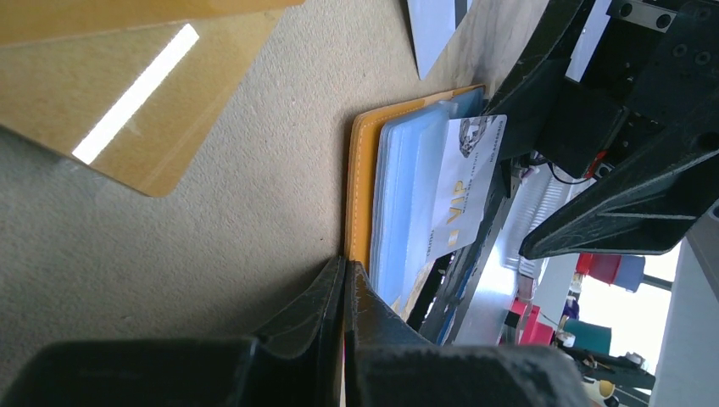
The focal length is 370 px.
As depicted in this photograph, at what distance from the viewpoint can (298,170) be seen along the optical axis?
11.7 cm

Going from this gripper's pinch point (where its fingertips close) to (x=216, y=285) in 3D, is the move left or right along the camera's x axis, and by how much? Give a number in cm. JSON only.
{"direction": "left", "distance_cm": 3.3}

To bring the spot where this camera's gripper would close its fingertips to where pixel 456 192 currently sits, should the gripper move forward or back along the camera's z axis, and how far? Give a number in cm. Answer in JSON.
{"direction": "forward", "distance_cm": 5.8}

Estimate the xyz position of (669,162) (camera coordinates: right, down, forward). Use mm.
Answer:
(125, -18, 147)

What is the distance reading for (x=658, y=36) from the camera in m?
0.182

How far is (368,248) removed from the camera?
154 mm

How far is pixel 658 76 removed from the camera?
17.4 centimetres

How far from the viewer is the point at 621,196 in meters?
0.156

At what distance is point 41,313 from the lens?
6.8cm

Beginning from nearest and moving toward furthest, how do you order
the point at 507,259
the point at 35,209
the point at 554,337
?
1. the point at 35,209
2. the point at 507,259
3. the point at 554,337

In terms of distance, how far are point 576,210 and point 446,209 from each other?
66 millimetres

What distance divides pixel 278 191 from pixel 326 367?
0.179 ft

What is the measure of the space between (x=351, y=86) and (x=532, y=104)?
13.5 centimetres

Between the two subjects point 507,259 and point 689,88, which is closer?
point 689,88

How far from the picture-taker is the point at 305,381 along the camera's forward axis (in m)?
0.053

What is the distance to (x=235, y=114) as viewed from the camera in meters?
0.092

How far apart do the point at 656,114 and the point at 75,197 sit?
23.2 centimetres

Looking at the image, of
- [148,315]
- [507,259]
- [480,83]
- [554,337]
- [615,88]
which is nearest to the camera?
[148,315]

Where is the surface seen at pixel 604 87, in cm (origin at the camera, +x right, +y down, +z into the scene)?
(13.7, -6.8, 20.6)

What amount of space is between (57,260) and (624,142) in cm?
25.4

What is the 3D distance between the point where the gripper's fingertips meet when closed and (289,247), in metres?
0.032

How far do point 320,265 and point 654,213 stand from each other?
0.157 meters

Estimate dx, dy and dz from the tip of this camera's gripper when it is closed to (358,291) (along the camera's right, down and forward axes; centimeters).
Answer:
(0.6, 0.0, -4.4)

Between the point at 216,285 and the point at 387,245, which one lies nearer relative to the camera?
the point at 216,285

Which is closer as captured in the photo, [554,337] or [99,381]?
[99,381]

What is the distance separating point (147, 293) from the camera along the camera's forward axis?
0.277 ft

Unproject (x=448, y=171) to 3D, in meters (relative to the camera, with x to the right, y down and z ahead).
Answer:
(0.045, -0.019, 0.195)
